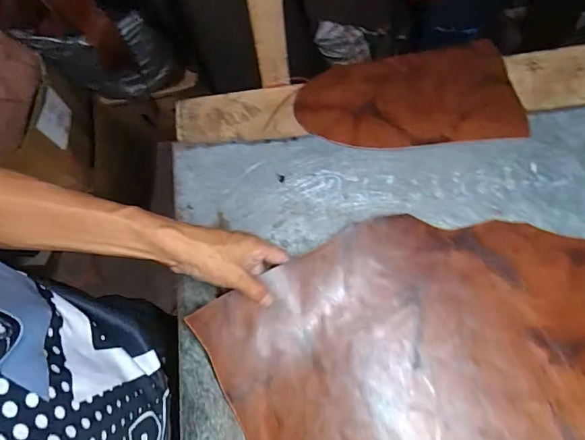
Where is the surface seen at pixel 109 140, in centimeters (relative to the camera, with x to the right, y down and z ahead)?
(-67.6, -29.2, 148.4)

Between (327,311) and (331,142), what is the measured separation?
0.217m

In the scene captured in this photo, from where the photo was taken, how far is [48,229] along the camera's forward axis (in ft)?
1.174

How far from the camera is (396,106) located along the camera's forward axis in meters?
0.536

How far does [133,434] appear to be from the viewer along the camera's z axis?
340mm

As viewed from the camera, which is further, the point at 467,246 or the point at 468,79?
the point at 468,79

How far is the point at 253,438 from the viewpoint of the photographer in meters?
0.416

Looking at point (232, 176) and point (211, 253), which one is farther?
point (232, 176)

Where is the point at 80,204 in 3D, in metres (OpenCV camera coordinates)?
(-0.189, -0.014, 0.359)

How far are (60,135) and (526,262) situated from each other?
115.3 centimetres

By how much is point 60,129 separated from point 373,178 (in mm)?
981

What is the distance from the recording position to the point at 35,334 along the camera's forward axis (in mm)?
285

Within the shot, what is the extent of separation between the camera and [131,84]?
1.260 meters

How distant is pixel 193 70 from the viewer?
1317 millimetres

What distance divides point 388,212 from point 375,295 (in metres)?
0.104

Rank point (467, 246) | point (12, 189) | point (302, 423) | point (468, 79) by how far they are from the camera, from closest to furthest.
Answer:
1. point (12, 189)
2. point (302, 423)
3. point (467, 246)
4. point (468, 79)

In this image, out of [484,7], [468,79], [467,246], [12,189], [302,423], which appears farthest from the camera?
[484,7]

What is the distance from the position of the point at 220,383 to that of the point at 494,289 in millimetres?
323

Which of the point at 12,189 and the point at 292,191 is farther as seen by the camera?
the point at 292,191

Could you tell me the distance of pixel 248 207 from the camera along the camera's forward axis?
502mm

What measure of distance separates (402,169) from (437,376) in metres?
0.246

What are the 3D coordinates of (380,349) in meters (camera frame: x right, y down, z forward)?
(0.096, 0.142, 0.441)

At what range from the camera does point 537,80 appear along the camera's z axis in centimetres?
55.2
